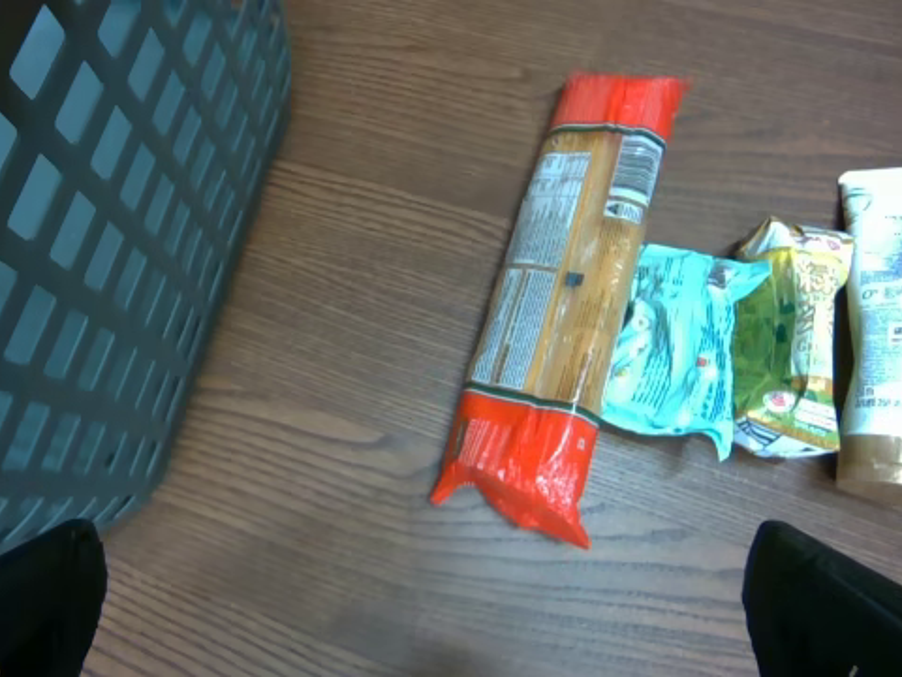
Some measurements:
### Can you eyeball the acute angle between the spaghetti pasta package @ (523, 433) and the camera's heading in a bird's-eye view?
14°.

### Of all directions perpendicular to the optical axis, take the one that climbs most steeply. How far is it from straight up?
73°.

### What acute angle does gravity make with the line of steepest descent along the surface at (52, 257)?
5°.

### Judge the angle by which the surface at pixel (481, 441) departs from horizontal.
20°.

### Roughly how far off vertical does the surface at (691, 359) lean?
65°.

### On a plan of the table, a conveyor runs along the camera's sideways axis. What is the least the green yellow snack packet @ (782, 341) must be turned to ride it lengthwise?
77°.

